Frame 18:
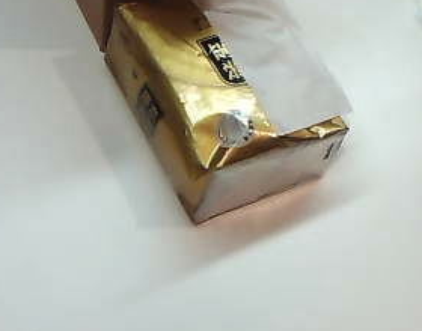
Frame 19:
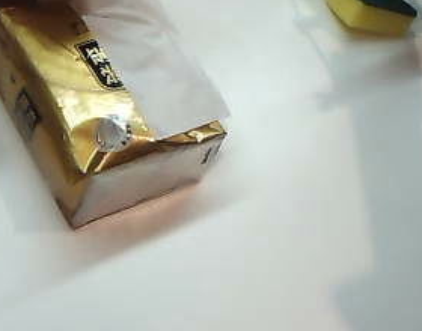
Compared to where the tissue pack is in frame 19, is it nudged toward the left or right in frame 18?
right
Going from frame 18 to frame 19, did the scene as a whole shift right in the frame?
no
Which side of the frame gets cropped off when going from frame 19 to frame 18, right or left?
right
